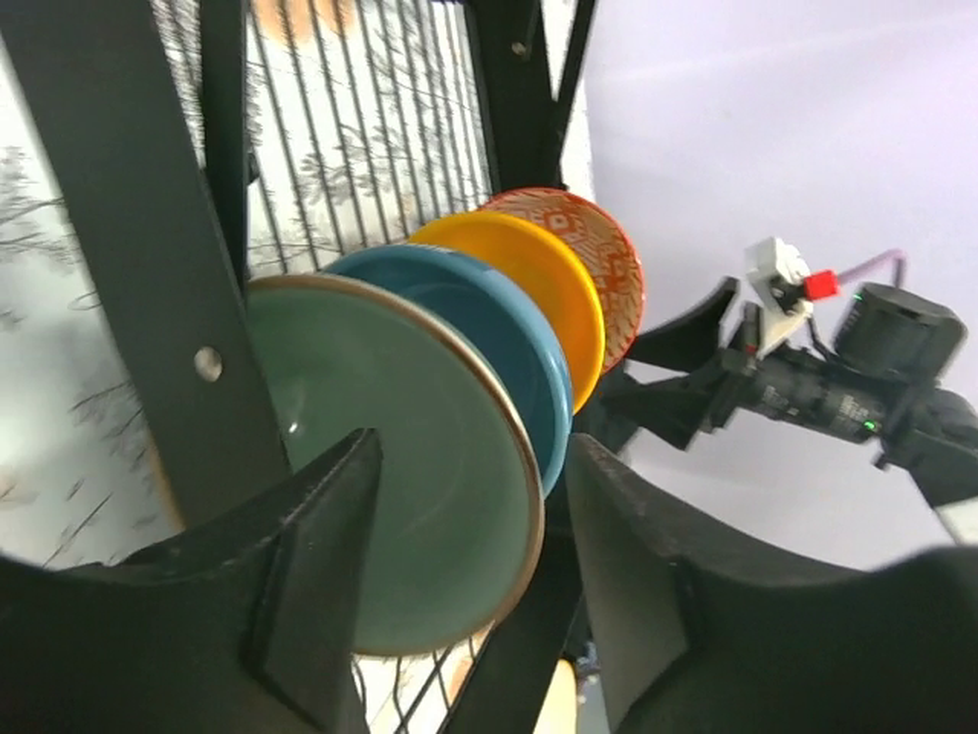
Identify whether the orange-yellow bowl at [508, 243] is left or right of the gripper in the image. right
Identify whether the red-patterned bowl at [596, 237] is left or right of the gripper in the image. right
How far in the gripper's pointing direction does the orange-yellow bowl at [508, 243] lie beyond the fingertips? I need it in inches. 5.1 inches
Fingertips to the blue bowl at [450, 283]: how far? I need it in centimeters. 7.1 centimeters
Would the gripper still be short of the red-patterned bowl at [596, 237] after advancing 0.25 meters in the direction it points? no
